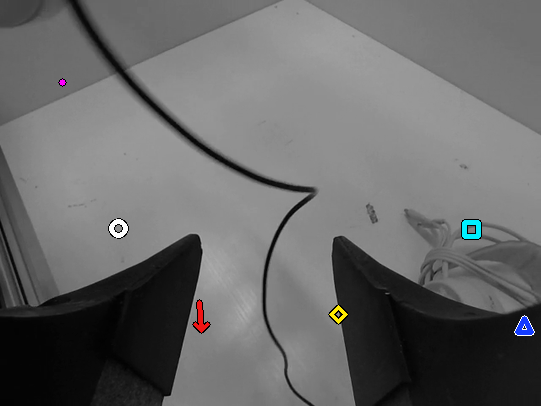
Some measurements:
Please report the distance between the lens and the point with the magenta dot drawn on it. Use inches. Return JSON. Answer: {"estimate_in": 23.9}
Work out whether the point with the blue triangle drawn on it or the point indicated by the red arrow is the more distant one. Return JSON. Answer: {"estimate": "point indicated by the red arrow"}
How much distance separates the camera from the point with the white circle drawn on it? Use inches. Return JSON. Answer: {"estimate_in": 18.0}
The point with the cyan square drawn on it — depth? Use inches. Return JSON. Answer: {"estimate_in": 16.9}
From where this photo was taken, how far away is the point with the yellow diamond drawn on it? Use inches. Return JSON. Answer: {"estimate_in": 15.0}
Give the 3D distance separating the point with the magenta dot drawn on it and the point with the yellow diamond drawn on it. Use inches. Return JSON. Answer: {"estimate_in": 24.6}
